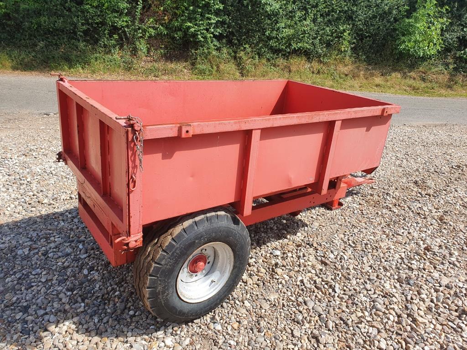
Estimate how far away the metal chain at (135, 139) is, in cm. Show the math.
Edge pixels: (117, 115), (143, 171)
Actual size ≈ 25.9 cm
Apparent size = √((143 - 117)² + (171 - 115)²) = 62 px
Focal length ≈ 350 px
Distance = focal length × actual size / apparent size = 350 × 25.9 / 62 = 146.2 cm
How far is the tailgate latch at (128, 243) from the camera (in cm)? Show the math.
Edge pixels: (114, 241), (142, 236)
Actual size ≈ 13.8 cm
Apparent size = √((142 - 114)² + (241 - 236)²) = 28 px
Distance = focal length × actual size / apparent size = 350 × 13.8 / 28 = 172.5 cm
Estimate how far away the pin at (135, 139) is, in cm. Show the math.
Edge pixels: (117, 115), (143, 171)
Actual size ≈ 25.9 cm
Apparent size = √((143 - 117)² + (171 - 115)²) = 62 px
Distance = focal length × actual size / apparent size = 350 × 25.9 / 62 = 146.2 cm
